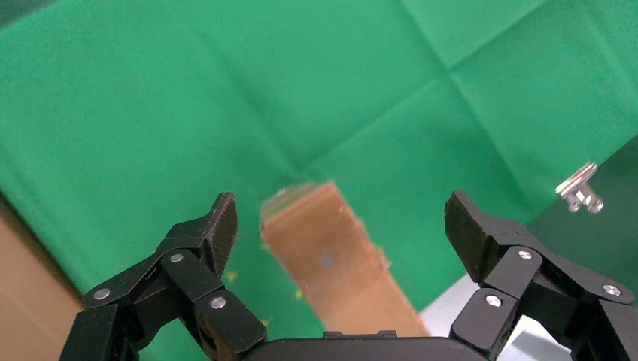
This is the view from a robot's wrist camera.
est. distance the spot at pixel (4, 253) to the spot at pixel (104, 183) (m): 0.112
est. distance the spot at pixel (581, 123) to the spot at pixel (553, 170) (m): 0.087
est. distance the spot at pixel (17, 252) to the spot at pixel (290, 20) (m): 0.400
